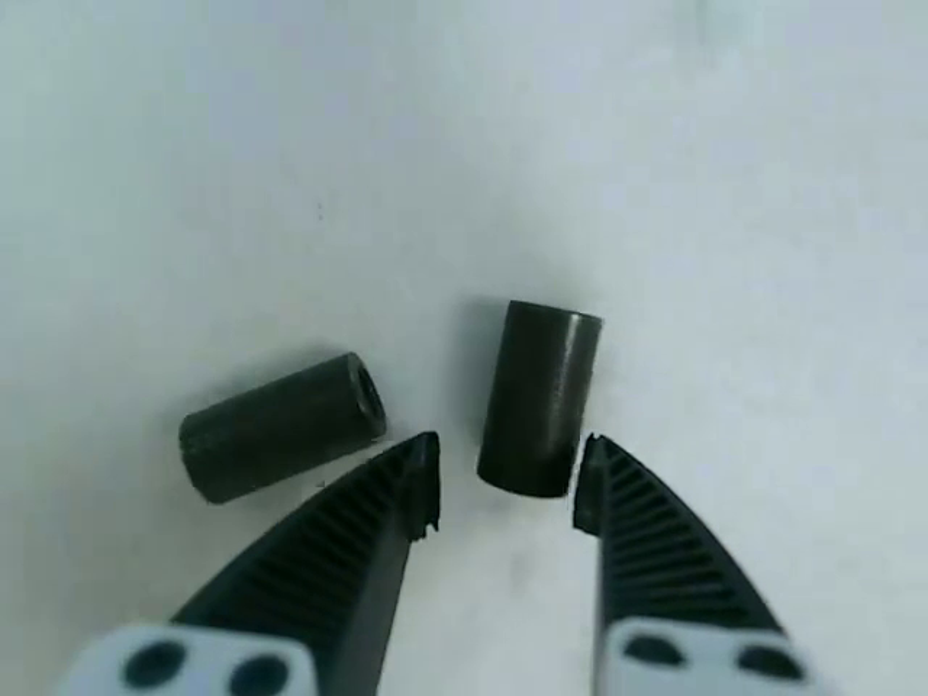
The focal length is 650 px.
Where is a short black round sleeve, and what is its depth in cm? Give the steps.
Location: (540, 395)
Edge pixels: (520, 493), (556, 308)
Span in the image = √((556 - 520)² + (493 - 308)²) = 188 px
Real span ≈ 3.9 cm
Distance from the camera = focal length × real span / span in the image = 650 × 3.9 / 188 = 13.5 cm
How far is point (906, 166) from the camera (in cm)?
15.0
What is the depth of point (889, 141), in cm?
14.9
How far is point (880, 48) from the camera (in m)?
0.149
